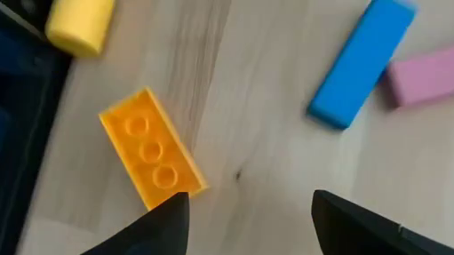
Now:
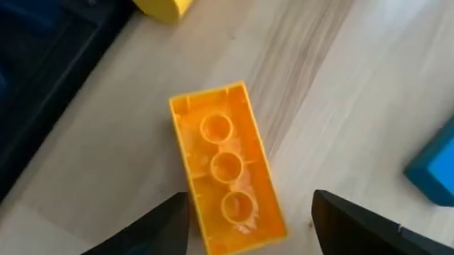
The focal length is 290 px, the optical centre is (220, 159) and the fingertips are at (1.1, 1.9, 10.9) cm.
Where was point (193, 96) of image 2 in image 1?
[115, 109]
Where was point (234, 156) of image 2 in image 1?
[154, 143]
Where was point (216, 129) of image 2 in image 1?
[138, 127]
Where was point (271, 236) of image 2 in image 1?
[191, 190]
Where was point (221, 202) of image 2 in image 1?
[152, 177]
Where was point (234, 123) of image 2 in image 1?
[149, 120]
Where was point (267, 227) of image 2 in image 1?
[187, 184]
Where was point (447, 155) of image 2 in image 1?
[329, 89]
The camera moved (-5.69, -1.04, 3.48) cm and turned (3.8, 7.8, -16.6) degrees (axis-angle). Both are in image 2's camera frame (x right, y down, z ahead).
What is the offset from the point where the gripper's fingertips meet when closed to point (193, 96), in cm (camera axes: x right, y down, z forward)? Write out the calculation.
Same point in image 1: (115, 109)
Lens distortion: small
Corrected for the turn = (115, 109) rotated by (-3.8, -7.8, 16.6) degrees = (87, 91)
Shift in x = 87 - 193 = -106 px
Pixels from centre = 87 - 220 = -133 px
Depth = (focal length * move right - pixels from centre * move ahead) / shift = (290 * (-5.69) - (-133) * 3.48) / (-106) = (-1650.1 - (-462.84)) / (-106) = -1187.26 / (-106) = 11.2 cm
Right of the camera = (x - centre x) * depth / focal length = (193 - 220) * 11.2 / 290 = -1.0 cm
Down from the camera = (y - centre y) * depth / focal length = (96 - 159) * 11.2 / 290 = -2.4 cm
Offset = (right, down, depth) - fingertips = (-1.0, -2.4, 11.2) - (1.1, 1.9, 10.9) = (-2.1, -4.3, 0.3) cm
Between the fingers? no
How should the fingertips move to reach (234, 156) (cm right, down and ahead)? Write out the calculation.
Same point in image 1: (154, 143)
Lens distortion: small
Corrected for the turn = (154, 143) rotated by (-3.8, -7.8, 16.6) degrees = (117, 137)
Shift in x = 117 - 234 = -117 px
Pixels from centre = 117 - 220 = -103 px
Depth = (focal length * move right - pixels from centre * move ahead) / shift = (290 * (-5.69) - (-103) * 3.48) / (-117) = (-1650.1 - (-358.44)) / (-117) = -1291.66 / (-117) = 11.0 cm
Right of the camera = (x - centre x) * depth / focal length = (234 - 220) * 11.0 / 290 = 0.5 cm
Down from the camera = (y - centre y) * depth / focal length = (156 - 159) * 11.0 / 290 = -0.1 cm
Offset = (right, down, depth) - fingertips = (0.5, -0.1, 11.0) - (1.1, 1.9, 10.9) = (-0.6, -2.0, 0.1) cm
Between the fingers? no
